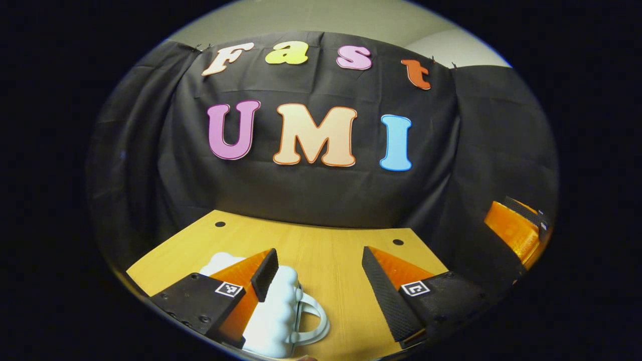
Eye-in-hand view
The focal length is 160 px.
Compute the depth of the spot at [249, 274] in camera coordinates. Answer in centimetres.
8.7
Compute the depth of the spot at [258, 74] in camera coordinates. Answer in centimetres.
54.4
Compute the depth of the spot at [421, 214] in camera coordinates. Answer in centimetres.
71.0
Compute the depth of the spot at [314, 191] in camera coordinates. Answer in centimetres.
70.4
